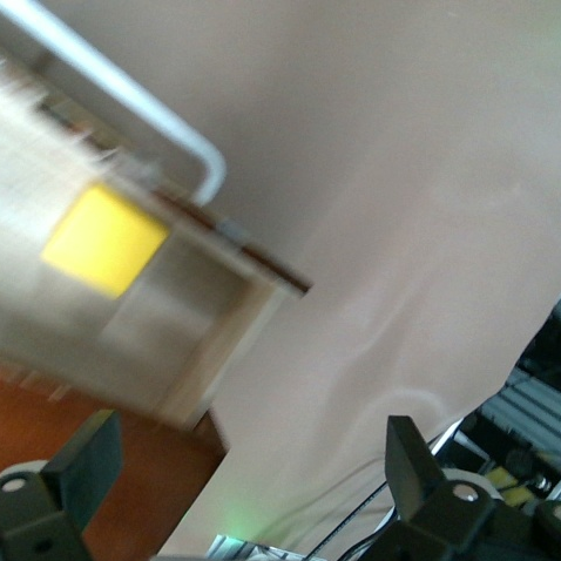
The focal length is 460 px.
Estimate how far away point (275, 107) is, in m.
0.439
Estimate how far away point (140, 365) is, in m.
0.345
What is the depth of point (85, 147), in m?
0.251
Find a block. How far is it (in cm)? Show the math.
Location: (102, 241)
Endpoints: (64, 216), (143, 267)
Size in pixels = √((143 − 64)² + (267 − 216)²) = 94 px
Actual size ≈ 5.3 cm
Distance from the camera = focal length × actual size / size in pixels = 460 × 5.3 / 94 = 25.9 cm
